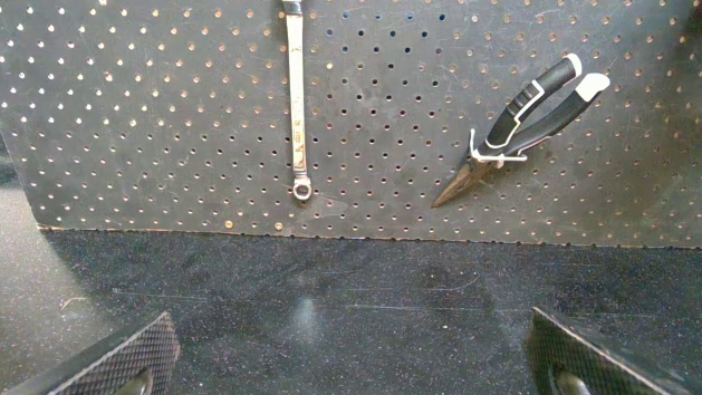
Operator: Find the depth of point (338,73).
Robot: 30.9 centimetres
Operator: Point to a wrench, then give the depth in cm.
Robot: (294,97), 31.2 centimetres
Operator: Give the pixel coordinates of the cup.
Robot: can't see any cup
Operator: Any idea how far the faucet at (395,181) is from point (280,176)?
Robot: faucet not visible
